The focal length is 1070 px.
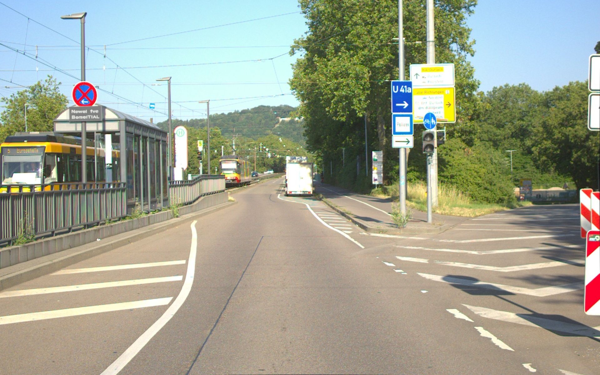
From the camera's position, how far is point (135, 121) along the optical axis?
30.1 m

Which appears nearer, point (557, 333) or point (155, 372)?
point (155, 372)

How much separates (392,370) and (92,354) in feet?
9.26

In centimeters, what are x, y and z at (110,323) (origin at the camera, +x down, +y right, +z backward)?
(155, -209, -1191)

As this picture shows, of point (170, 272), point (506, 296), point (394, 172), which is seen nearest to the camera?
point (506, 296)

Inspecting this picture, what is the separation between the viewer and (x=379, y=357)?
9604 millimetres

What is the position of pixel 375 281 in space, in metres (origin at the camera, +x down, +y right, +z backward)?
(1.55, 1.24, -17.07)

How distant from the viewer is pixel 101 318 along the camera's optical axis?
40.6 feet

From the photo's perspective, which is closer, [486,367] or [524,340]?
[486,367]

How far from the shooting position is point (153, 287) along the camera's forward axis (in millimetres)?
15963

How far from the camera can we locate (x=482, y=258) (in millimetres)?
22199

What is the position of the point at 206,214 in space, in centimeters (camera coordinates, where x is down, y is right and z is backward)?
(124, -375, -4374)

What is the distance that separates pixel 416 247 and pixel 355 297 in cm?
1143

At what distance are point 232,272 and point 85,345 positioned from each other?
8.44 meters

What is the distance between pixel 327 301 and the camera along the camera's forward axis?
47.2 feet

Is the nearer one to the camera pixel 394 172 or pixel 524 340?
pixel 524 340

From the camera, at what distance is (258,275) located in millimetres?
18283

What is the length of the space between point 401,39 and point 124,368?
171 ft

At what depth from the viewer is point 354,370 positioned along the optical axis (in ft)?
29.4

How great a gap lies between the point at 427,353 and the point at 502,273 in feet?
30.0

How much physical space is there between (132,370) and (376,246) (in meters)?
17.8

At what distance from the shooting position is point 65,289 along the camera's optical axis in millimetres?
15568

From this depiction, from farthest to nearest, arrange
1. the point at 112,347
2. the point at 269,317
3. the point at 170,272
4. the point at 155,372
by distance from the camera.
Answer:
the point at 170,272
the point at 269,317
the point at 112,347
the point at 155,372
